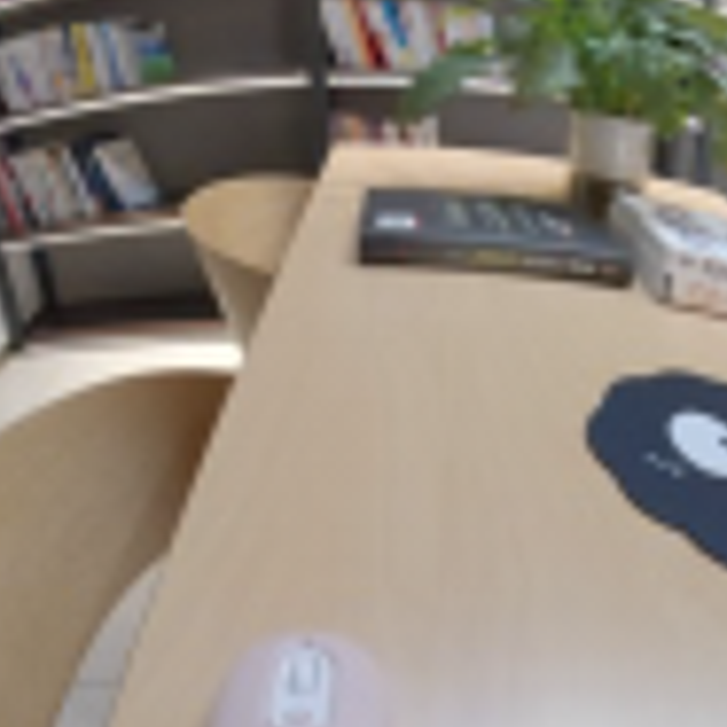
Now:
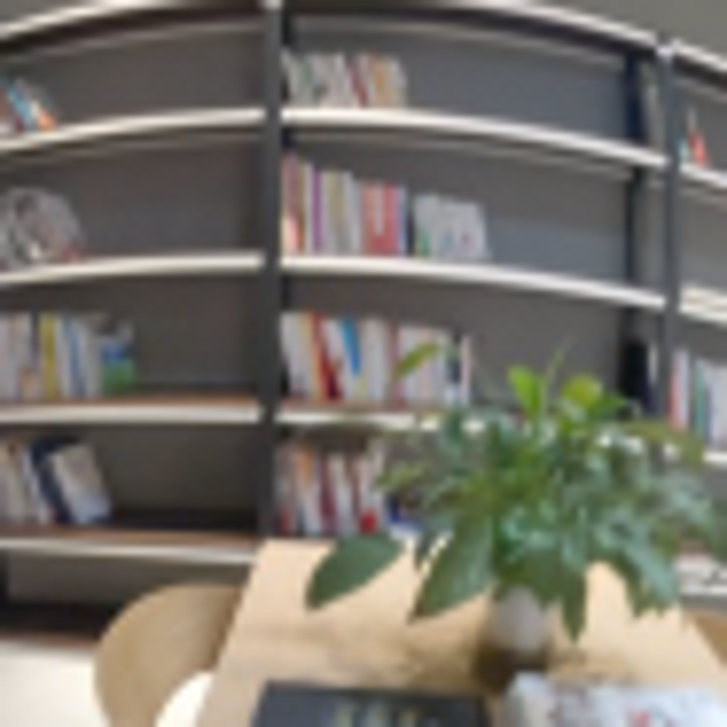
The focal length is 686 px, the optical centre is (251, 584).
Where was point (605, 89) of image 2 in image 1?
out of view
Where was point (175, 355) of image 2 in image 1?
[213, 45]
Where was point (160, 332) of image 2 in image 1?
[195, 30]
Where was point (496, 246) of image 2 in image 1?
out of view
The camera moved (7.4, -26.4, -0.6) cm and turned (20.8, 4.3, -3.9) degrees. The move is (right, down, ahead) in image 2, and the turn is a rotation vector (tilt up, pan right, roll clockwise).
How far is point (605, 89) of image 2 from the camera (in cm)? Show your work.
In image 1: out of view, so can't triangulate
Depth ≈ 150.8 cm
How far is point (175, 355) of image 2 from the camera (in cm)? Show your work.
In image 1: (213, 45)
Lens distortion: too large to triangulate
Depth ≈ 213.0 cm
